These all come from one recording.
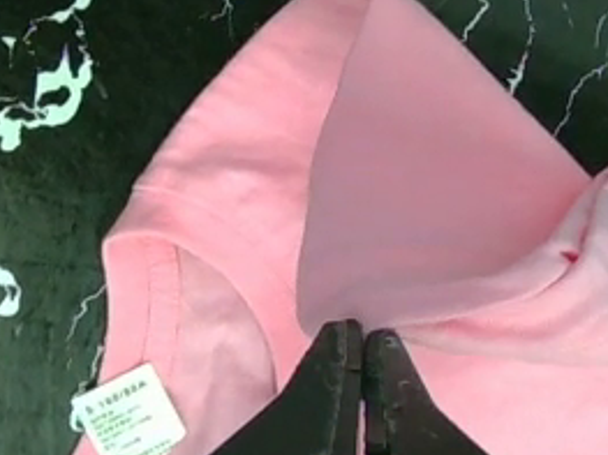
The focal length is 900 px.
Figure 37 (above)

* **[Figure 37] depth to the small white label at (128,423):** 33 cm
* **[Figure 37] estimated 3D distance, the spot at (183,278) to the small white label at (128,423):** 6 cm
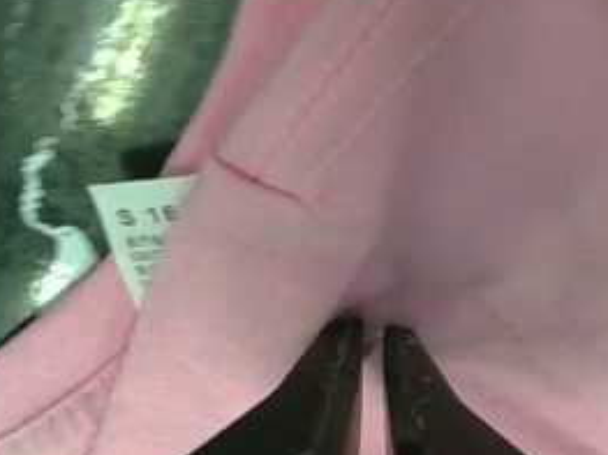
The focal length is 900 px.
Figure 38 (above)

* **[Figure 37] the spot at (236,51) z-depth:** 32 cm
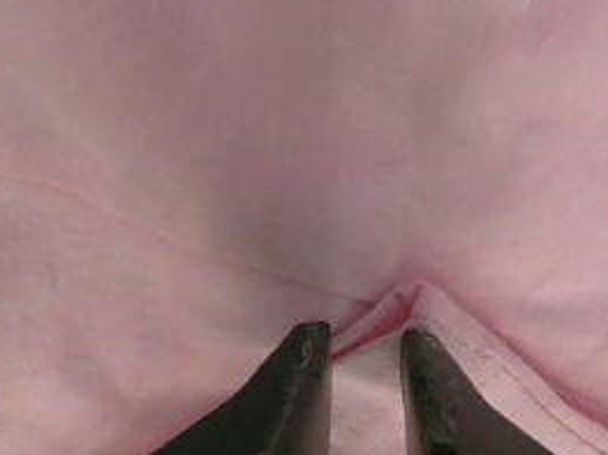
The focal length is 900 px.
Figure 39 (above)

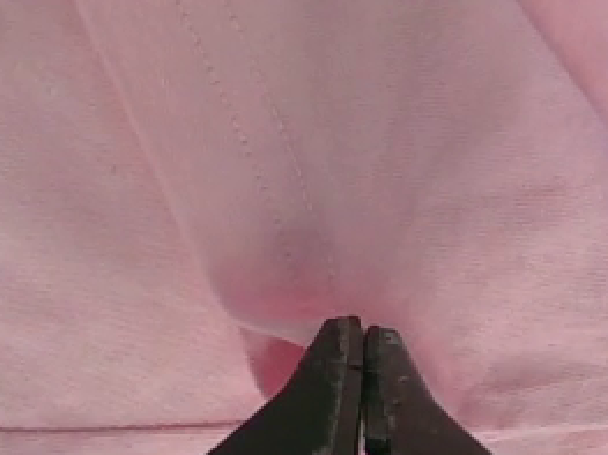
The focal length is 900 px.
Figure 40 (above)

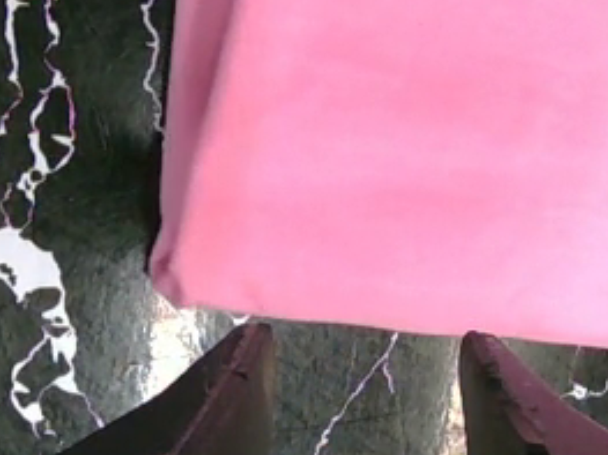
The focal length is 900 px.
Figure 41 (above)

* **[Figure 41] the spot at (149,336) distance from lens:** 26 cm
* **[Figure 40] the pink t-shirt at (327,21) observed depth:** 14 cm
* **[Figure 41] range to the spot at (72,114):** 24 cm
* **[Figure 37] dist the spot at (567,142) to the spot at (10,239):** 21 cm
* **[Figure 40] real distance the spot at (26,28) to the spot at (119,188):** 3 cm
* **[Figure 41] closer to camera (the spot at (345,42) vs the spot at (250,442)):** the spot at (250,442)
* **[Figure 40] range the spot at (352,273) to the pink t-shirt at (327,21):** 4 cm
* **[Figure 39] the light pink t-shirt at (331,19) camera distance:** 14 cm
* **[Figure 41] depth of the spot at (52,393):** 26 cm
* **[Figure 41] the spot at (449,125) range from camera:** 25 cm
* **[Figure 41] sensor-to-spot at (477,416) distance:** 13 cm
